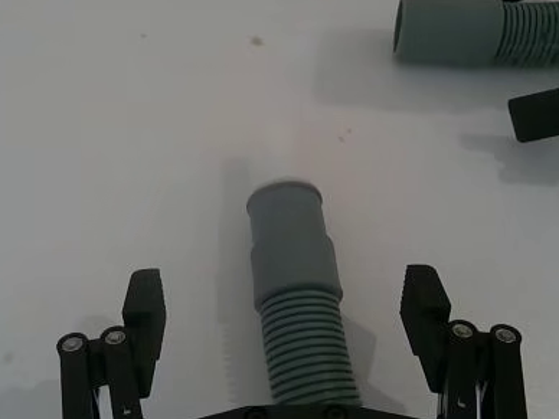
Between pixel (352, 12) and pixel (381, 150), the one more in the foreground is pixel (381, 150).
The image puts pixel (13, 98) at a depth of 192 mm.
The distance between the lens and pixel (411, 6) is 220 mm.
